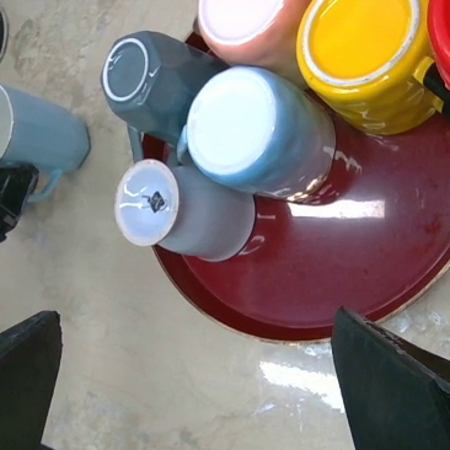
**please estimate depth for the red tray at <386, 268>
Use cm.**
~36 centimetres

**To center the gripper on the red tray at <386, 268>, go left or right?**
right

